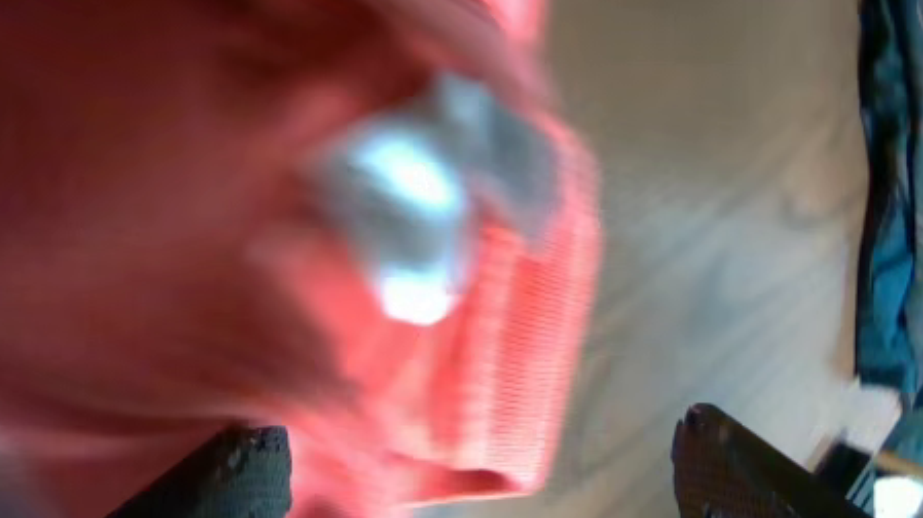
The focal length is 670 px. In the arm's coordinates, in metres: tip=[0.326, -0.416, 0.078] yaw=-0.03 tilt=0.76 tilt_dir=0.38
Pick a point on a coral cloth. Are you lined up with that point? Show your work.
Coral cloth: pixel (130, 7)
Spot straight below the gripper: (247, 298)
Gap right in the picture ~ -0.020 m
Gap up in the picture ~ 0.064 m
Picture right, in the arm's axes = (cos(yaw), sin(yaw)) = (cos(-0.03), sin(-0.03)) = (1.000, -0.030)
Picture up, in the arm's axes = (-sin(yaw), cos(yaw)) = (0.030, 1.000)
Move = gap right * picture right + gap up * picture up = -0.020 * (1.000, -0.030) + 0.064 * (0.030, 1.000) = (-0.018, 0.065) m
Target = tip + move = (0.326, -0.416) + (-0.018, 0.065) = (0.308, -0.351) m
Distance to move = sqrt((-0.018)**2 + 0.065**2) = 0.067 m
Lined up (within 0.02 m)? 0.067 >= 0.02, so no
